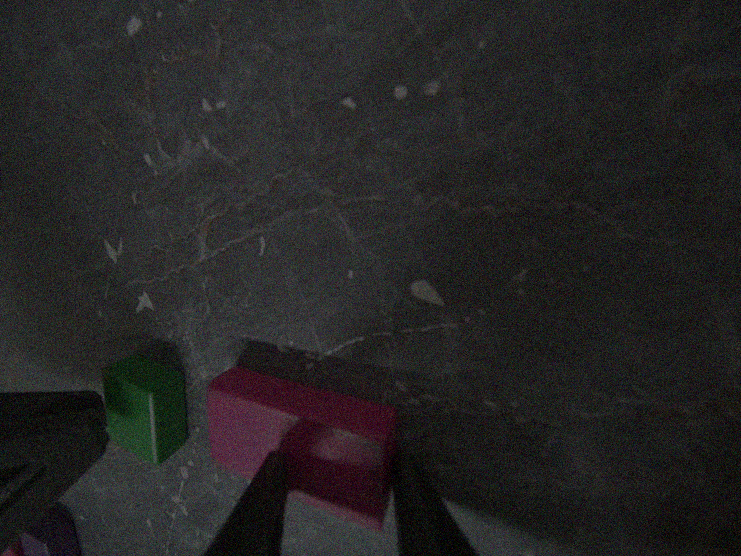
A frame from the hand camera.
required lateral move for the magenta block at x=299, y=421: left
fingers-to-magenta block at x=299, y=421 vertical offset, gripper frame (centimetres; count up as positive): 1.5
